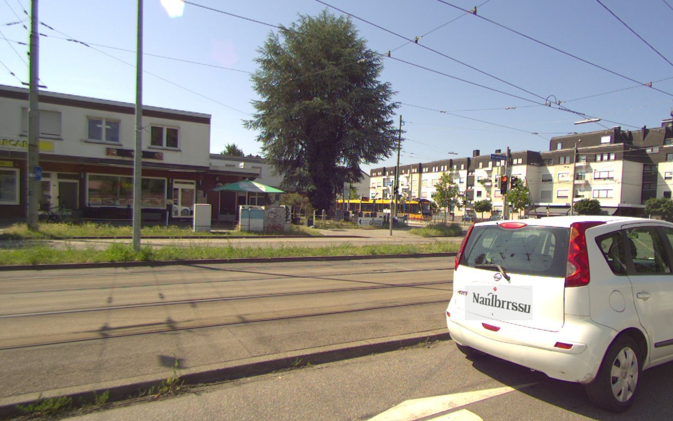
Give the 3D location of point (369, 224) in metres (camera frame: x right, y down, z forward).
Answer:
(2.52, 1.06, 30.87)

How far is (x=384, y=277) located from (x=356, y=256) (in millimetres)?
3443

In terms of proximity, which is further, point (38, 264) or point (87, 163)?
point (87, 163)

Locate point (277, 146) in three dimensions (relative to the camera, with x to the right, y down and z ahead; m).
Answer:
(-5.19, -5.35, 36.30)

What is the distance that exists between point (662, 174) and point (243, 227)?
6695cm

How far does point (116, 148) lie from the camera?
80.7 feet

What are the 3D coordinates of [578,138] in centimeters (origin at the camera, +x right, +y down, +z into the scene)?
(4151, -1189, 6874)

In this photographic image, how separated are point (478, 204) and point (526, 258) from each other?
247 ft

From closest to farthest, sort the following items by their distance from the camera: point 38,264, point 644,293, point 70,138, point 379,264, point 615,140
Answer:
point 644,293, point 38,264, point 379,264, point 70,138, point 615,140

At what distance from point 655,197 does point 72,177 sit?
69.1 metres

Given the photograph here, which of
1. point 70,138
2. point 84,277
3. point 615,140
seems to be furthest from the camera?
point 615,140

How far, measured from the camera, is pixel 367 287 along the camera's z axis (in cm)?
778

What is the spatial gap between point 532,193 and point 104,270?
247ft

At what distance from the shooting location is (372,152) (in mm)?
42654

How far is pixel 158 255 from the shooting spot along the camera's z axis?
32.5 feet

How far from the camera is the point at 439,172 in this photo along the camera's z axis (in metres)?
76.5

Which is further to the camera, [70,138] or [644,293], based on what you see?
[70,138]

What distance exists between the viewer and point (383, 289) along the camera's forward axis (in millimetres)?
7521

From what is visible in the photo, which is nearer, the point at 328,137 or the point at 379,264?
the point at 379,264

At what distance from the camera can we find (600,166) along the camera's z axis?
62.4 meters

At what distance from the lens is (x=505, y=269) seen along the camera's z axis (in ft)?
11.5

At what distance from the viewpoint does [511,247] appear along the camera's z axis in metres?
4.06

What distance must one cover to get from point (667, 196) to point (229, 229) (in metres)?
62.3
